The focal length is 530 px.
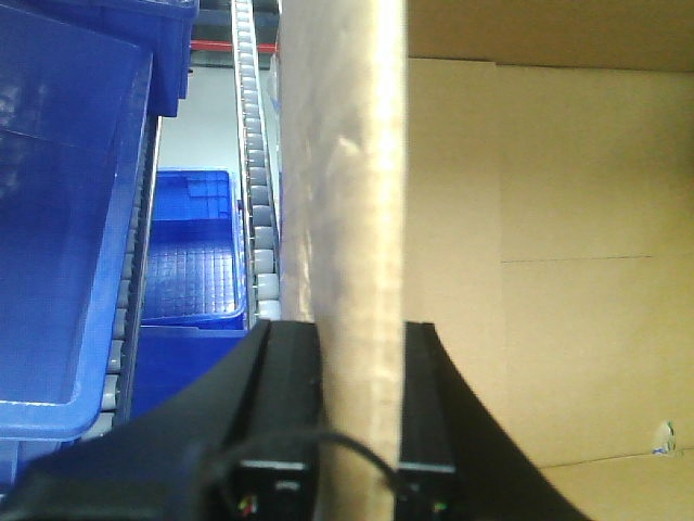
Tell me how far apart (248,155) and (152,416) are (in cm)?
71.9

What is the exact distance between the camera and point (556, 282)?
35.6 cm

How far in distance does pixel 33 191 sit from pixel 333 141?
2.064 ft

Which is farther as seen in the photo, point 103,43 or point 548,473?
point 103,43

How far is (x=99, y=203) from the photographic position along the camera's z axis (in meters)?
0.637

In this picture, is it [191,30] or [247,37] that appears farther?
[247,37]

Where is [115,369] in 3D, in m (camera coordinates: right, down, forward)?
(-0.213, 0.131, 0.527)

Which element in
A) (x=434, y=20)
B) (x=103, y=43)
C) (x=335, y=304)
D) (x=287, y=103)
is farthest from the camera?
(x=103, y=43)

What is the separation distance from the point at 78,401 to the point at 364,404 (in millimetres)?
301

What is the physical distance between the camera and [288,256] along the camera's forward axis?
0.189 meters

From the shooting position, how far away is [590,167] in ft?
1.205

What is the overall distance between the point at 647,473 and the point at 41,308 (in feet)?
1.717

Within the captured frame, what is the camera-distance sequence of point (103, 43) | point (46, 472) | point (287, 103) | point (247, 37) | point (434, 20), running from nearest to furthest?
point (46, 472) → point (287, 103) → point (434, 20) → point (103, 43) → point (247, 37)

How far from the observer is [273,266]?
0.637 metres

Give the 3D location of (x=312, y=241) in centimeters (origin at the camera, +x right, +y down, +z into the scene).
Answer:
(-0.5, 0.1, 12.8)

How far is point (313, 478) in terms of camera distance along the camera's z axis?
7.4 cm

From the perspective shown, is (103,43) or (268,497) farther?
(103,43)

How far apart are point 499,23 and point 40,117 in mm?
578

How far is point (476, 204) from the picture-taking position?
1.144ft

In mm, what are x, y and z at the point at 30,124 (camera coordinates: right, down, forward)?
(-373, -138, 667)

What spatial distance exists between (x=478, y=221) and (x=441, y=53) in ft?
0.360

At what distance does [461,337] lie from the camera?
1.104ft

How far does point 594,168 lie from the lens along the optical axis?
0.368 meters
